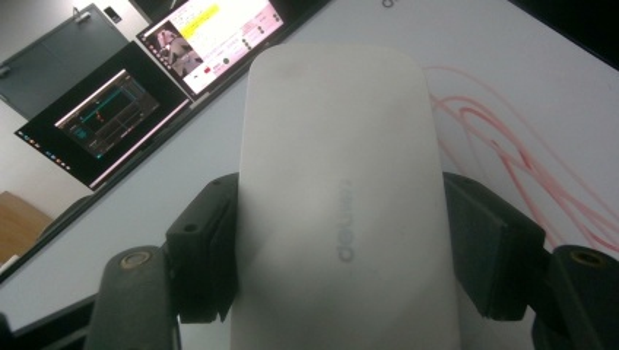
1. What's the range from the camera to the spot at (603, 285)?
0.055 m
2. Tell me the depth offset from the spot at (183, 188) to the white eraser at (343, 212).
-0.033 m
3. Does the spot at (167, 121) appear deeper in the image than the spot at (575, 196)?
yes
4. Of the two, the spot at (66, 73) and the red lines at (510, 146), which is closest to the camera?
the red lines at (510, 146)
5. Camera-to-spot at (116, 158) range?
1.470 m
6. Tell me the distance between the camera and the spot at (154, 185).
0.121 m
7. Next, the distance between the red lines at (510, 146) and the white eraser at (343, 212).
0.084 m
